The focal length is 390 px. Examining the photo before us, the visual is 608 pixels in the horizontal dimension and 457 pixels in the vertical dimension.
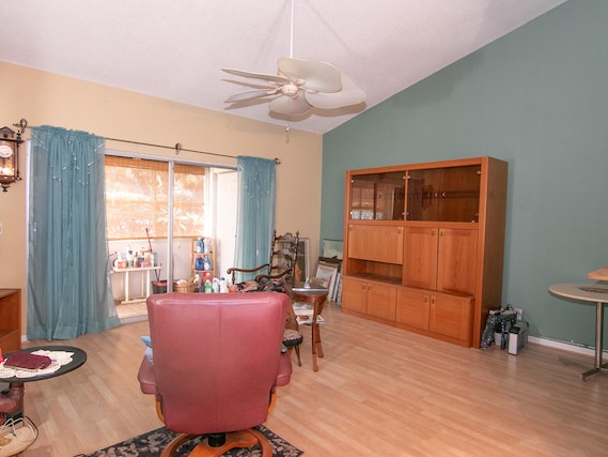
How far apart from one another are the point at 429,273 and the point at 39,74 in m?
4.60

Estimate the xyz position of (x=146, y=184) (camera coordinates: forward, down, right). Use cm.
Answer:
(565, -64, -231)

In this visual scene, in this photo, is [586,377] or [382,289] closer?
[586,377]

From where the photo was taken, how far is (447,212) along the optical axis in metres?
4.38

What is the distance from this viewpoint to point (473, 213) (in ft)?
13.5

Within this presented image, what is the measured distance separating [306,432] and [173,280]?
3572 millimetres

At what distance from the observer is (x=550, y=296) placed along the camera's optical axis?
4.10 metres

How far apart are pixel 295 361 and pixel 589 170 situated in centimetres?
340

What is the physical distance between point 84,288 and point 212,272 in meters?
2.27

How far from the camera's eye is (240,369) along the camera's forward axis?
176cm

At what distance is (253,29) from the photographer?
3534 mm

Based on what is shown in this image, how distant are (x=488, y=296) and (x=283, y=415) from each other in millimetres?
2661

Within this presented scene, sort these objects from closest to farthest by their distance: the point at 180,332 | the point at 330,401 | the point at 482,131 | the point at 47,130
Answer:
the point at 180,332, the point at 330,401, the point at 47,130, the point at 482,131

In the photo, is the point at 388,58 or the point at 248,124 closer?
the point at 388,58

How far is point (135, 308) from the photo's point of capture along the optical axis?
5216 mm

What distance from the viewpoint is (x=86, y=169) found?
4.01 metres

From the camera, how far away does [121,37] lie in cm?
347

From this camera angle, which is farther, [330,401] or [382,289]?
[382,289]

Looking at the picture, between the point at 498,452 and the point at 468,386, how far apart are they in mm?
877

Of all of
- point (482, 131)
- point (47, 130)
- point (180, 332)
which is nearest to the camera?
point (180, 332)

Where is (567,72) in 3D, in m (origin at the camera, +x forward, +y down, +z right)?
(3.94, -1.58, 2.67)

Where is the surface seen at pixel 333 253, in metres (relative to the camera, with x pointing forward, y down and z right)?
(6.15, 0.39, 0.47)

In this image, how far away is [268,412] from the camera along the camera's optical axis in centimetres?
194
